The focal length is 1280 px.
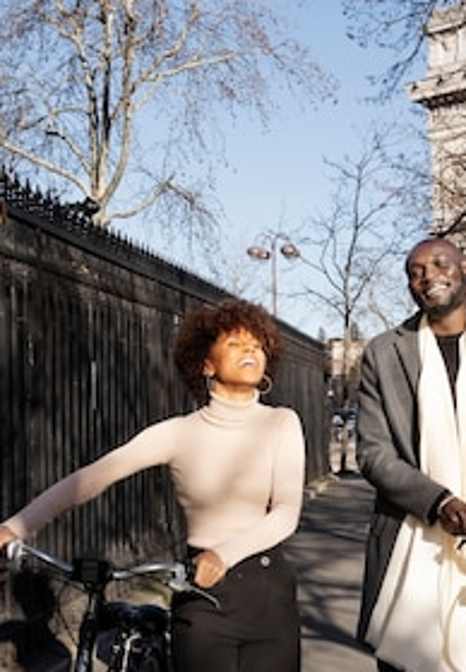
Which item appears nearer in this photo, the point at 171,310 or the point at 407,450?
the point at 407,450

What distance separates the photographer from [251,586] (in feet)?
11.8

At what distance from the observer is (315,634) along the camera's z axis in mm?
8555

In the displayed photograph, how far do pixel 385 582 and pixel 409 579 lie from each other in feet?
0.30

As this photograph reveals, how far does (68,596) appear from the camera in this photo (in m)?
8.10

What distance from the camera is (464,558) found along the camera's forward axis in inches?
146

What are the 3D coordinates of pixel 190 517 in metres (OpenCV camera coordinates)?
(-0.12, 0.53, 3.73)

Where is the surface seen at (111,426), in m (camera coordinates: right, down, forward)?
(-0.90, 0.67, 9.55)

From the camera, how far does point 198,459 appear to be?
366 centimetres

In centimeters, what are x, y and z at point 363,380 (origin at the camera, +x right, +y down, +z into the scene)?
(40, 14, 394)

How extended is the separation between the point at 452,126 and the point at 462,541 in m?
28.6

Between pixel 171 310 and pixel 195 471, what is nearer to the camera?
pixel 195 471

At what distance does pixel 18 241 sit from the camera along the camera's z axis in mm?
7414

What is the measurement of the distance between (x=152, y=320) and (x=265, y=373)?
7136mm

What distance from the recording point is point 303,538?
1474 cm

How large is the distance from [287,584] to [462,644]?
1.77 feet

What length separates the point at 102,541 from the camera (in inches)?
364

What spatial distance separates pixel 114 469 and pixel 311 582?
25.9 ft

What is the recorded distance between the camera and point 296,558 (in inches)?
509

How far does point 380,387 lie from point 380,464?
274 mm
